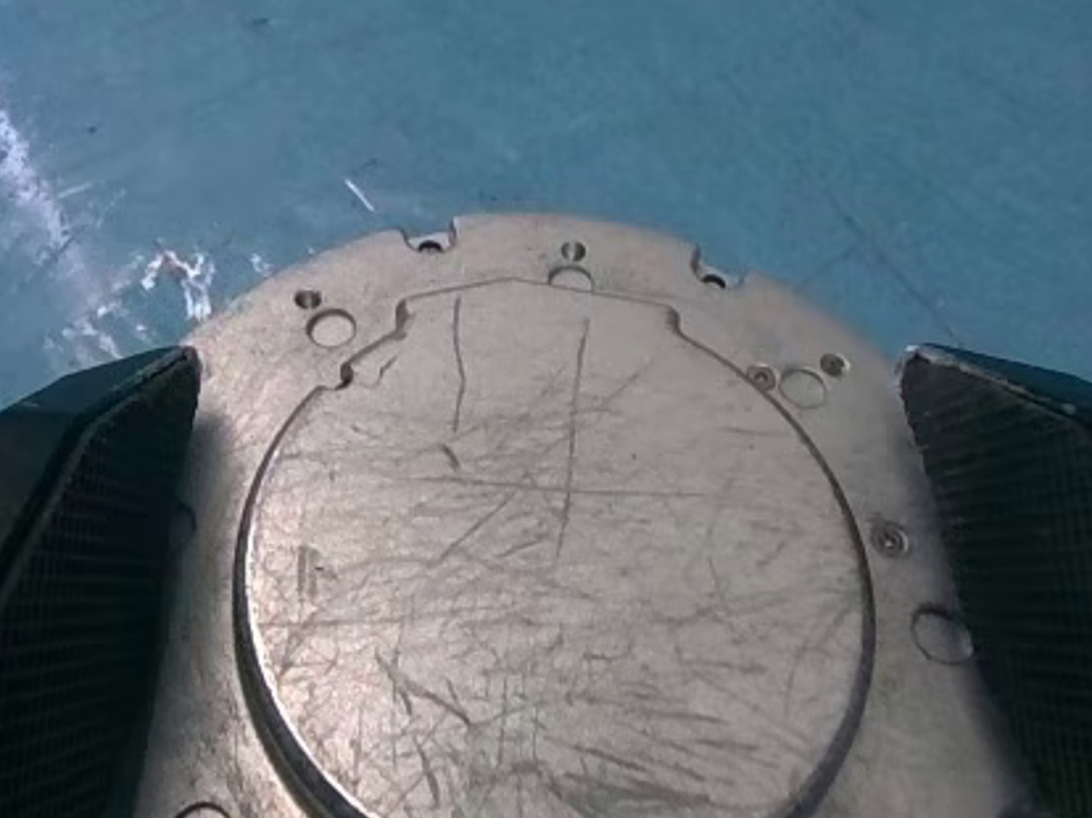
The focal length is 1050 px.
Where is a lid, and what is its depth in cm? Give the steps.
Pixel: (547, 555)
Edge pixels: (360, 809), (759, 391)
Size in the image = √((759 − 360)² + (809 − 391)²) = 578 px
Physical size ≈ 5.0 cm
Distance = focal length × physical size / size in the image = 1050 × 5.0 / 578 = 9.1 cm
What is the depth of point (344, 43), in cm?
22.2
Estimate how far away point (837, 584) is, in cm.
8.4
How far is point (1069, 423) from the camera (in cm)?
7.5
